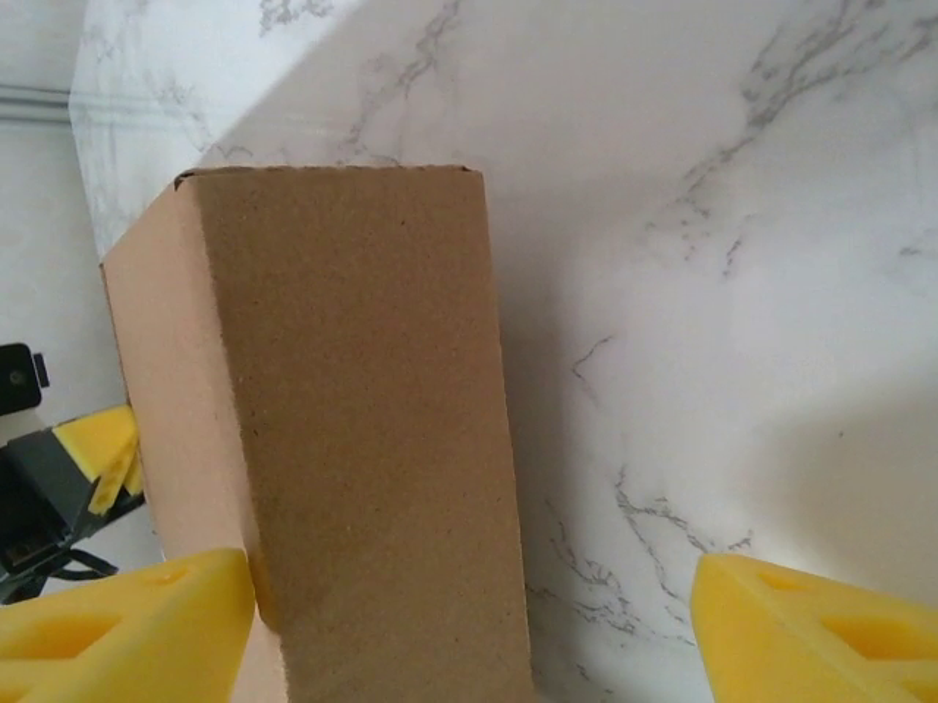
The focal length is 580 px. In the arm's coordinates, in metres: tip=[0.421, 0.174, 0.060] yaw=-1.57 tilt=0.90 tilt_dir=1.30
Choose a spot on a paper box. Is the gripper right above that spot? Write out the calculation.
Paper box: pixel (367, 440)
Spot straight below the gripper: (641, 497)
Error right in the picture ≈ -0.017 m
Error up in the picture ≈ 0.022 m
Picture right, in the arm's axes = (cos(yaw), sin(yaw)) = (cos(-1.57), sin(-1.57)) = (0.001, -1.000)
Picture up, in the arm's axes = (-sin(yaw), cos(yaw)) = (1.000, 0.001)
Move = error right × picture right + error up × picture up = -0.017 × (0.001, -1.000) + 0.022 × (1.000, 0.001) = (0.022, 0.017) m
Target = tip + move = (0.421, 0.174) + (0.022, 0.017) = (0.443, 0.191) m
Distance to move = √(0.022² + 0.017²) = 0.028 m
Lined up (within 0.02 m)? 0.028 ≥ 0.02, so no
